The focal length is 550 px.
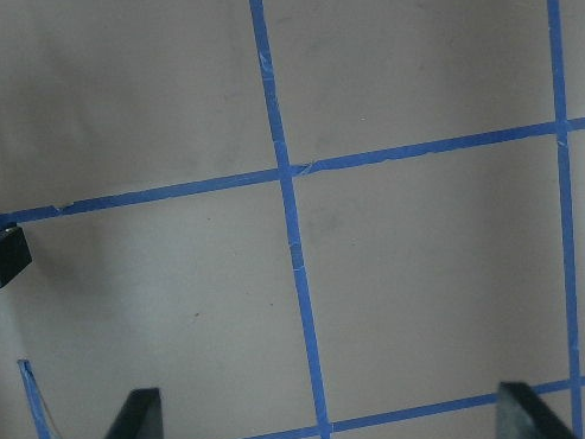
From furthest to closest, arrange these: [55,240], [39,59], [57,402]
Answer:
[57,402] → [55,240] → [39,59]

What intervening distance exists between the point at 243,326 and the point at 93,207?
16.3 cm

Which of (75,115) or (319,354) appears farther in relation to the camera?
(319,354)

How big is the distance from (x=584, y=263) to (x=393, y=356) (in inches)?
7.49

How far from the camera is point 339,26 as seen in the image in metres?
0.433

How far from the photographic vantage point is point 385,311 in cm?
49.0

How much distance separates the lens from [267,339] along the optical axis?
1.600 ft

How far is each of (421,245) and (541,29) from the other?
0.670 ft

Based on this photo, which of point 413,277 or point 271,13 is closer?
point 271,13

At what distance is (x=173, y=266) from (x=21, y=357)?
15.4 centimetres

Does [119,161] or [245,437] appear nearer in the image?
[119,161]

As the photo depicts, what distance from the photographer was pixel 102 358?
0.480 metres

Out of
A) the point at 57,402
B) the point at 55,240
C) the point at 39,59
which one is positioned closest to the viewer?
the point at 39,59

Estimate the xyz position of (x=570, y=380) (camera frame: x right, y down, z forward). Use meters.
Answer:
(0.259, 0.150, 0.519)

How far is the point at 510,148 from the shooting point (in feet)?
1.529

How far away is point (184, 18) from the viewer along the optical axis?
423mm

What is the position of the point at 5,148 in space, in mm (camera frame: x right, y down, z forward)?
(-229, -56, 434)

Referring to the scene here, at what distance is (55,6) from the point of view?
414mm

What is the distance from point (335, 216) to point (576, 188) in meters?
0.212

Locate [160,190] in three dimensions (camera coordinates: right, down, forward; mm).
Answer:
(-109, -24, 452)

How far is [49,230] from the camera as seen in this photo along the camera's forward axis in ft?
1.482

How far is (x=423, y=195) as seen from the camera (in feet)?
1.539

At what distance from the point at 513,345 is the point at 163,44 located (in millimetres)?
403
